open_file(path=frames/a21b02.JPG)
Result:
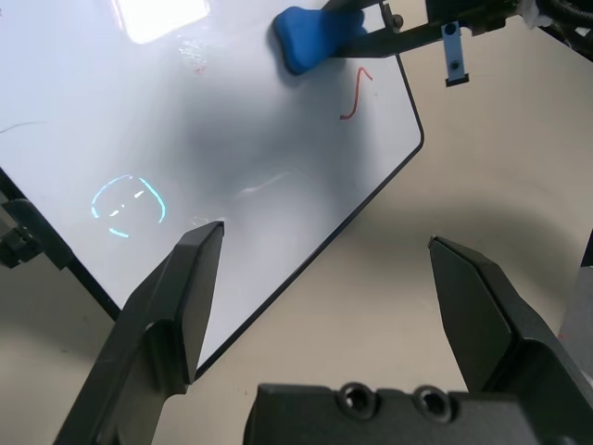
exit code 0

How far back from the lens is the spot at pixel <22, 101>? 14.2 centimetres
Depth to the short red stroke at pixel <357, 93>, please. 29.5 centimetres
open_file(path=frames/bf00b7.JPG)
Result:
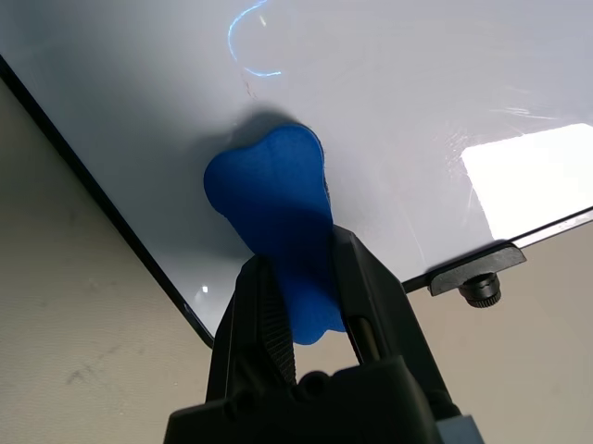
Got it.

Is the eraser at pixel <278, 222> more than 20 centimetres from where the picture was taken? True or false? False
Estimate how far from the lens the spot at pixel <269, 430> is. 6.2 centimetres
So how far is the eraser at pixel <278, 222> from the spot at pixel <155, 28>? 7.2 centimetres
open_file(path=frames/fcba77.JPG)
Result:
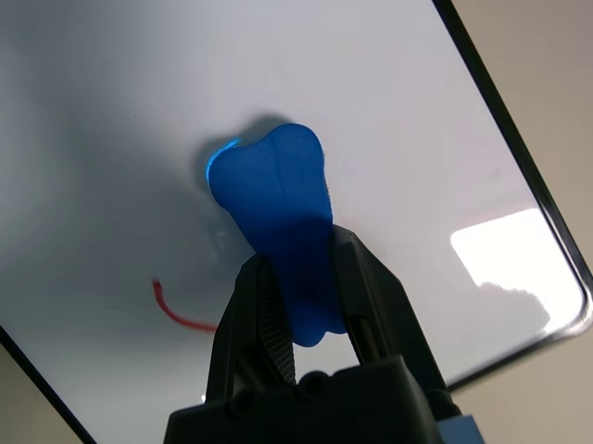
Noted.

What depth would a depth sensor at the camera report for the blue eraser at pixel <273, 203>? 12.8 centimetres
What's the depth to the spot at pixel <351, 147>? 15.0 centimetres
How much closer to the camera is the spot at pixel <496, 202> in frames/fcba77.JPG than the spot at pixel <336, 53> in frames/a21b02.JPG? 9.9 centimetres
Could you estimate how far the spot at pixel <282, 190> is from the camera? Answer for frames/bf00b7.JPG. 11.9 centimetres
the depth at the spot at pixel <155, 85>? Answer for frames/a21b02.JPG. 17.9 centimetres
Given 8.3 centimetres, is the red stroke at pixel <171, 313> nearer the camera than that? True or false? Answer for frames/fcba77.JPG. False
